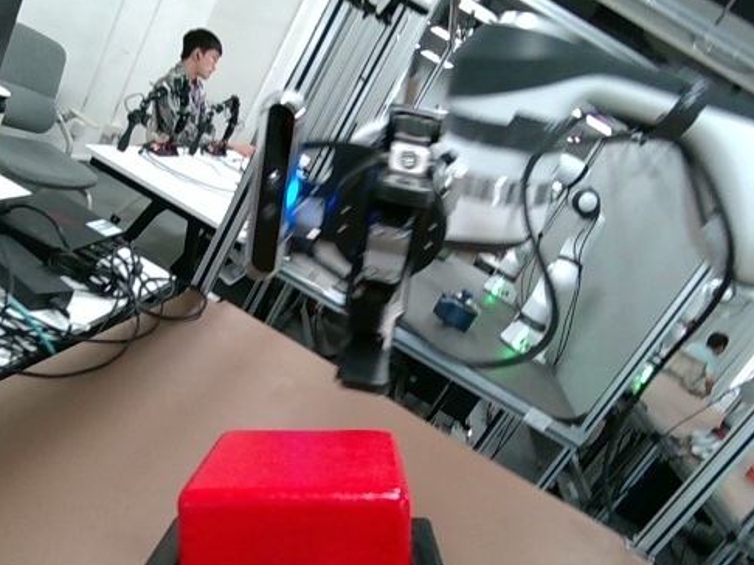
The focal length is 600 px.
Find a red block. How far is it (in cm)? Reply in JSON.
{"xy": [293, 517], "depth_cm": 12.9}
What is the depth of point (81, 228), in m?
1.22
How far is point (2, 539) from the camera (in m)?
0.59
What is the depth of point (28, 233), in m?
1.07
